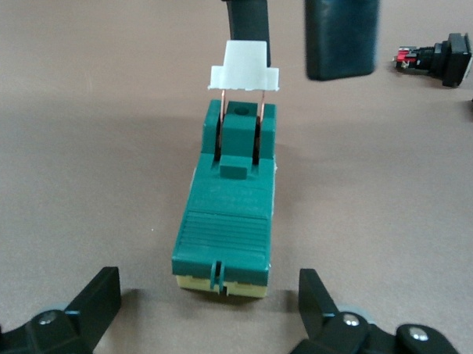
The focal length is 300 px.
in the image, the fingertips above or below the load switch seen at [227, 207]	Below.
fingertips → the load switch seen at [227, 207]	0.047 m.
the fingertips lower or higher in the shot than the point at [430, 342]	Higher.
